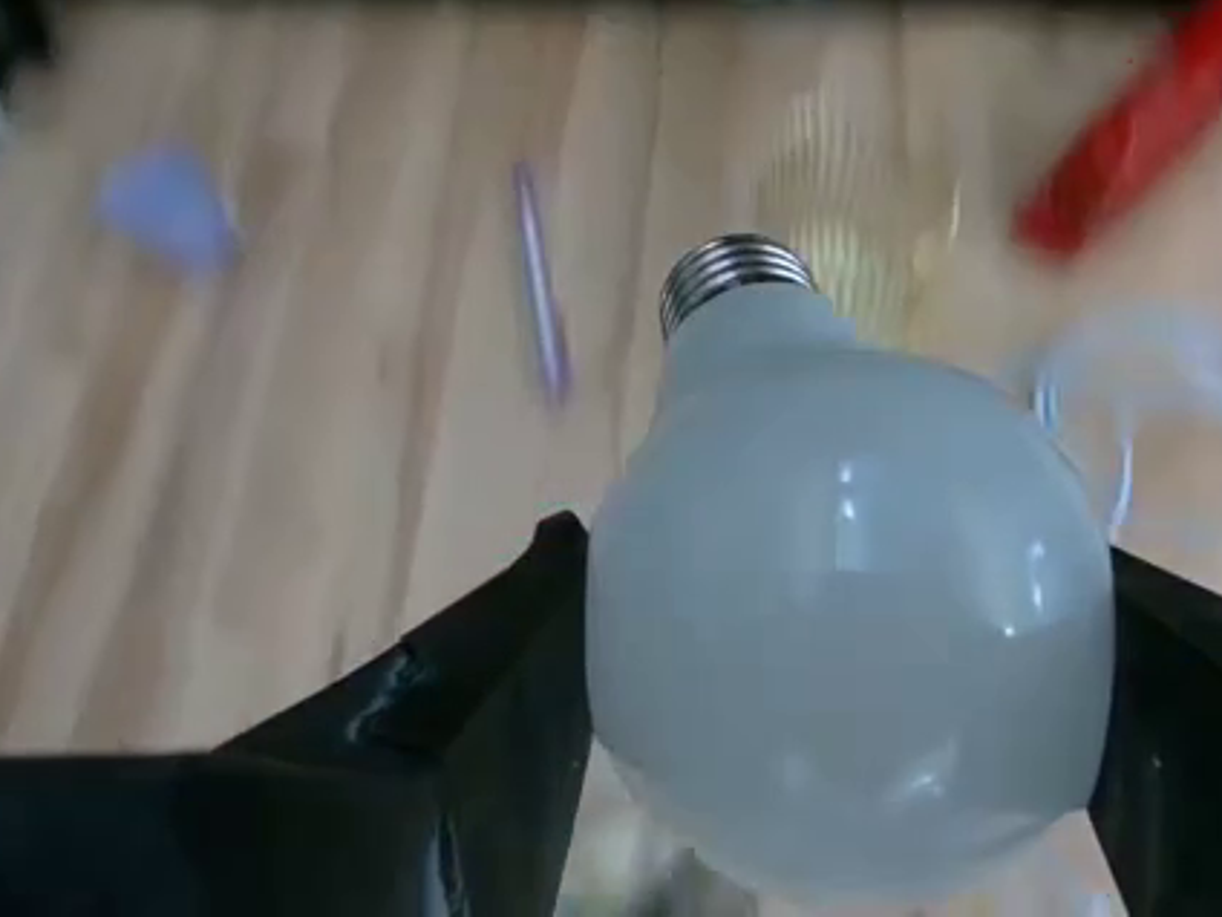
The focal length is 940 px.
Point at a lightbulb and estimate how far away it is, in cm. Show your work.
Pixel: (845, 612)
Endpoints: (595, 513), (1113, 671)
Apparent span = sqrt((1113 - 595)^2 + (671 - 513)^2) = 542 px
Actual span ≈ 5.1 cm
Distance from the camera = focal length * actual span / apparent span = 940 * 5.1 / 542 = 8.8 cm
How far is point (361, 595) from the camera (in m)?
0.407
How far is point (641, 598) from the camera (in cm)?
8.7
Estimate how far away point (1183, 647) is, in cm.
7.4
